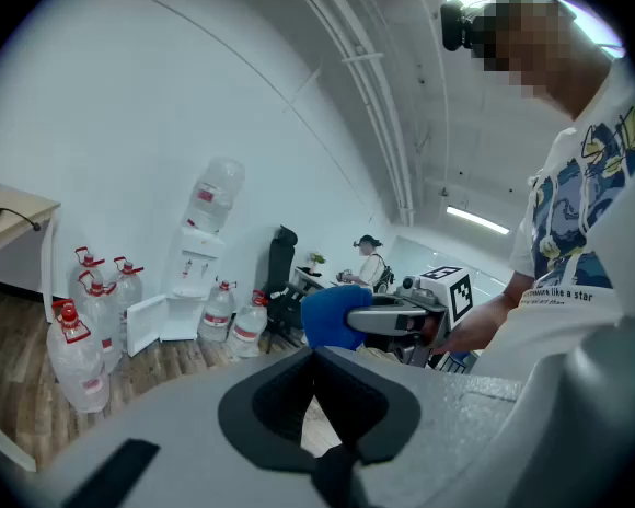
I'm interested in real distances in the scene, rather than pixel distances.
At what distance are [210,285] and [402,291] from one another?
123.0cm

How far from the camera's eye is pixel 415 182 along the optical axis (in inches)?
115.70

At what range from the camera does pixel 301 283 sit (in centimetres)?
202.3

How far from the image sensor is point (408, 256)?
396.2 centimetres

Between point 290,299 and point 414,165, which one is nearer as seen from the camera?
point 290,299

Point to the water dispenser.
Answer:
(201, 260)

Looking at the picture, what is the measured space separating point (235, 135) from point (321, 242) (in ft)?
5.342

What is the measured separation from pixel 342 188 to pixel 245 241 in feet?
4.974

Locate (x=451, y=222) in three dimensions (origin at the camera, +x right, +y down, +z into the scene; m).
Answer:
(3.145, -0.761, 3.256)

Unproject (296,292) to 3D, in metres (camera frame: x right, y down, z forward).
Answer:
(-0.181, 0.330, 1.367)

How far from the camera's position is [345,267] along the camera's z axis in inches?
121.23

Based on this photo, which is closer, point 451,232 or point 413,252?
point 451,232

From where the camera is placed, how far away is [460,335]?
21.4 centimetres

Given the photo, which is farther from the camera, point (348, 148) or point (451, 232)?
point (451, 232)

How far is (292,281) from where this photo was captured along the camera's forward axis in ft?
6.879

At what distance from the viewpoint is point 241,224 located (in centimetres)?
138.3

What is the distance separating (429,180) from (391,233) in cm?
167.1

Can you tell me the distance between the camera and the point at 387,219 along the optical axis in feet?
12.922
